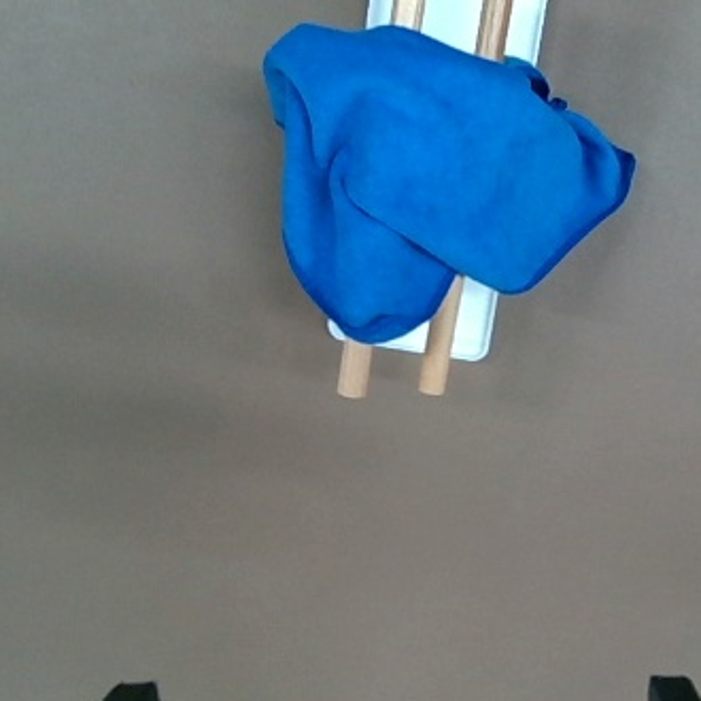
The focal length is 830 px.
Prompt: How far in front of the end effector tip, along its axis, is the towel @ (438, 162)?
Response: 0.235 metres

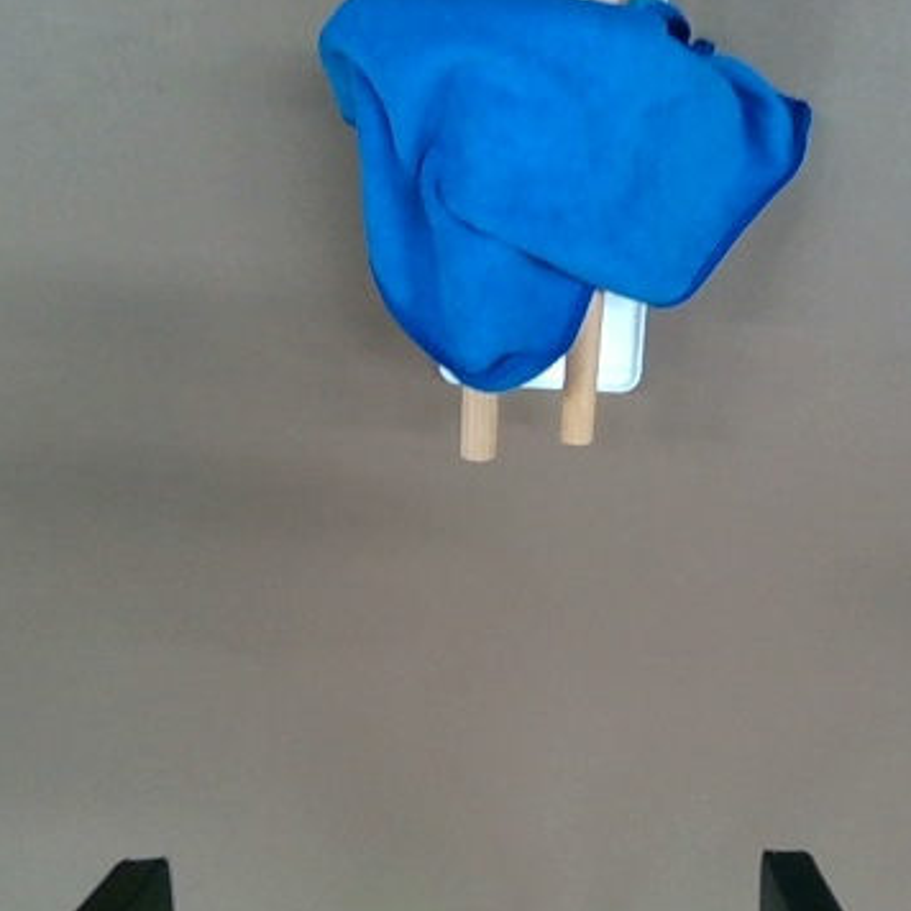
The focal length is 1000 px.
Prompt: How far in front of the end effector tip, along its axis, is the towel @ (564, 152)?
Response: 0.210 metres

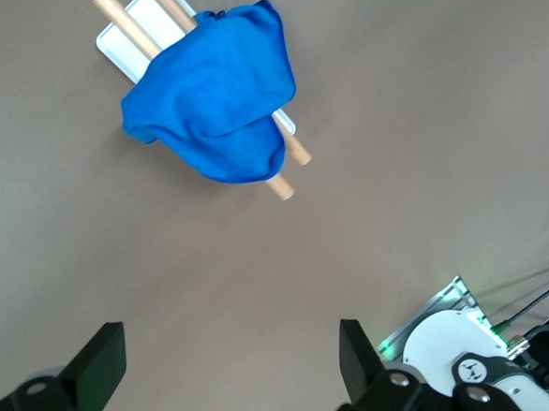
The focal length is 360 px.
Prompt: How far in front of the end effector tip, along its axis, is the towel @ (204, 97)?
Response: 0.153 metres

